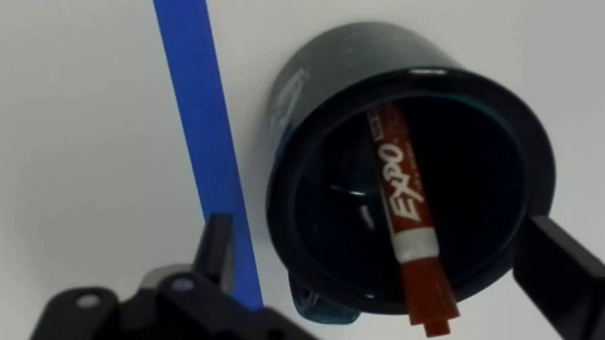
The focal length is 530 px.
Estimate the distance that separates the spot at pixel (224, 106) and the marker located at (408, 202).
Measured in 3D, the distance from the spot at pixel (224, 106) to the marker located at (408, 202) is 0.107 m.

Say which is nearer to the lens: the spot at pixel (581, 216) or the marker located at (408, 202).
The spot at pixel (581, 216) and the marker located at (408, 202) differ in depth, and the closer of them is the marker located at (408, 202).

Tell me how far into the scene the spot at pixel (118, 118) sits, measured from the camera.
Measured from the camera, the spot at pixel (118, 118) is 0.261 m away.

